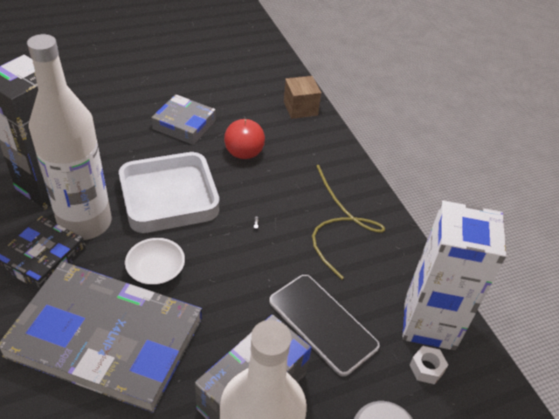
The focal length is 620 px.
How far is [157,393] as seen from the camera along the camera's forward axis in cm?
72.9

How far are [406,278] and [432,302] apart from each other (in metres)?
0.142

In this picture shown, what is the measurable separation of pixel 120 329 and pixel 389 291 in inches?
14.41

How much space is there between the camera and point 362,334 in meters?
0.809

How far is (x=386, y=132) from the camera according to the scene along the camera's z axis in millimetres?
2100

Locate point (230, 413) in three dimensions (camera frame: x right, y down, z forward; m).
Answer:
(-0.042, 0.173, 0.525)

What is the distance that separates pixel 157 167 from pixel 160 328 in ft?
1.015

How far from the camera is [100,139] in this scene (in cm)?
104.3

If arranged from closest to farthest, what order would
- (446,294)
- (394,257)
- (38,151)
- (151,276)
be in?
(446,294), (38,151), (151,276), (394,257)

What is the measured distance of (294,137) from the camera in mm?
1082

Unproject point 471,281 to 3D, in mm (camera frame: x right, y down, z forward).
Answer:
(221, 83, 705)

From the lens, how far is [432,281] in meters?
0.718

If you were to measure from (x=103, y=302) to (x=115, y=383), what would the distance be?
0.117m

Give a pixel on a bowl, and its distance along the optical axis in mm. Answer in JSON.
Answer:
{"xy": [155, 261], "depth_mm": 872}

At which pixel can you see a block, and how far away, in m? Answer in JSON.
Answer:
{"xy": [301, 97], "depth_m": 1.086}

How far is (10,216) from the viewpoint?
0.915 meters

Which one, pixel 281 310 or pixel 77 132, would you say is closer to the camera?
pixel 77 132

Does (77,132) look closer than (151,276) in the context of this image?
Yes

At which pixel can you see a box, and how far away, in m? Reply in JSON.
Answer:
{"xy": [39, 251], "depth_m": 0.841}

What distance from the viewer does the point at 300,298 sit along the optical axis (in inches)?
33.09

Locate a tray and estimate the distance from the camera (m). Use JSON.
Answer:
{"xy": [169, 192], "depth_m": 0.966}
